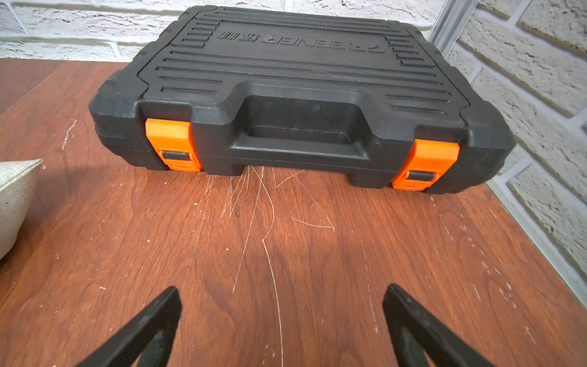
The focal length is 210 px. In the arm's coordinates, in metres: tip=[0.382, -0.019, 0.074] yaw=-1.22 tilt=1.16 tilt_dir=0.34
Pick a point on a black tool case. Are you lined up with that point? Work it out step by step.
Black tool case: pixel (294, 90)
Spot straight below the gripper: (281, 320)
Offset right in the picture ≈ 0.005 m
Offset up in the picture ≈ 0.154 m
Picture right, in the arm's axes = (cos(yaw), sin(yaw)) = (cos(-1.22), sin(-1.22)) = (0.344, -0.939)
Picture up, in the arm's axes = (-sin(yaw), cos(yaw)) = (0.939, 0.344)
Move = offset right · picture right + offset up · picture up = 0.005 · (0.344, -0.939) + 0.154 · (0.939, 0.344) = (0.146, 0.048) m
New position = tip + move = (0.382, -0.019) + (0.146, 0.048) = (0.528, 0.029) m
Length of the move = √(0.146² + 0.048²) = 0.154 m
Lined up (within 0.02 m)? 0.154 ≥ 0.02, so no
